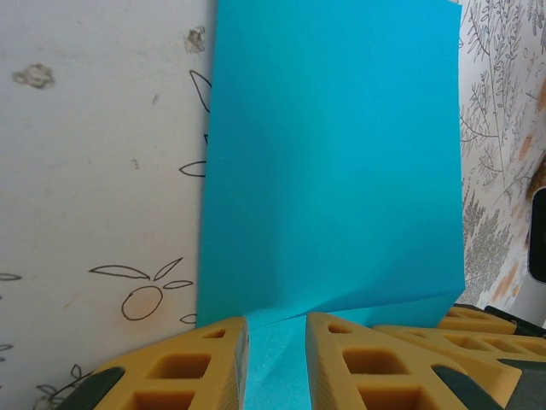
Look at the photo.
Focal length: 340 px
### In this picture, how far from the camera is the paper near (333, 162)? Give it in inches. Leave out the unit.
4

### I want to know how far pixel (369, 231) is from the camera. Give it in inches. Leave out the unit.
5

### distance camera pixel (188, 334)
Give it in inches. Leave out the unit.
3

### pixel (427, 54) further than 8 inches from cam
No

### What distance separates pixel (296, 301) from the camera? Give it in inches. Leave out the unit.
4

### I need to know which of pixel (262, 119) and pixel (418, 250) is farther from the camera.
pixel (418, 250)

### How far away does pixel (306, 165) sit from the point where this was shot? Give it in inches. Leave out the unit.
3

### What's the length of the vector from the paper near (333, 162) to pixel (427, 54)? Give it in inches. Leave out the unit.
2

